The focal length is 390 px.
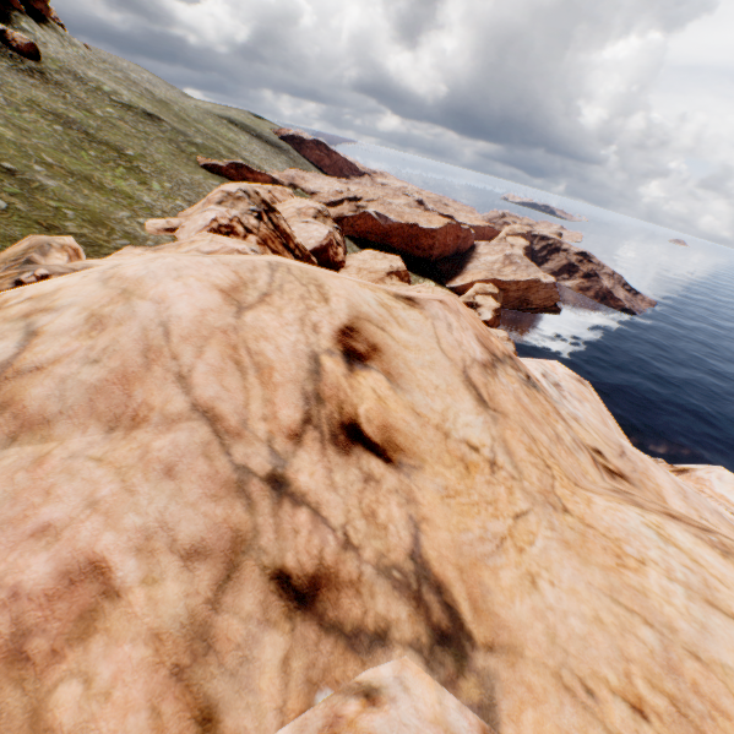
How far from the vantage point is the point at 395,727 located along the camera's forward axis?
97.2 inches

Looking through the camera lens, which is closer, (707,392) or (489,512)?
(489,512)

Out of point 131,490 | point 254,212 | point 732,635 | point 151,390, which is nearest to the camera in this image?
point 131,490

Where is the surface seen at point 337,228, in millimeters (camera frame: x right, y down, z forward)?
(-4358, -20800, 59076)

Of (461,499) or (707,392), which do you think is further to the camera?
(707,392)

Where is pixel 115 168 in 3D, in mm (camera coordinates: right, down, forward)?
(-28843, -22835, 45524)

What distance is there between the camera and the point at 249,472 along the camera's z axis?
3.61 m

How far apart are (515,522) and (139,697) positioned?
13.4 ft

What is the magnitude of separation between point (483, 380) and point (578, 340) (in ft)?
261

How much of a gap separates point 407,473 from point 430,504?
44 centimetres

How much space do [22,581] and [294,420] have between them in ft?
8.06

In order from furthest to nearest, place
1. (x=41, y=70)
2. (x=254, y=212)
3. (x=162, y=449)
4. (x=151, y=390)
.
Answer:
(x=41, y=70), (x=254, y=212), (x=151, y=390), (x=162, y=449)

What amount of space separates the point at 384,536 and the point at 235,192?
47631mm

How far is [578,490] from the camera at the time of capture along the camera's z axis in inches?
250

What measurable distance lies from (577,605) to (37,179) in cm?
4634

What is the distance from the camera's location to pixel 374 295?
23.7 feet

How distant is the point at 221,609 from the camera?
283cm

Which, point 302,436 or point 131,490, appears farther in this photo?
point 302,436

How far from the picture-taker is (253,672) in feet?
8.67

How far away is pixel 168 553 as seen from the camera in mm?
2981

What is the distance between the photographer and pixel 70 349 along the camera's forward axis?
3.99m

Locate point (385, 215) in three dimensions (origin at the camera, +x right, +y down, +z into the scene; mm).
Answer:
(3577, -28979, 74945)

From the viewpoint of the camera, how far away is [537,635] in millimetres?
3680
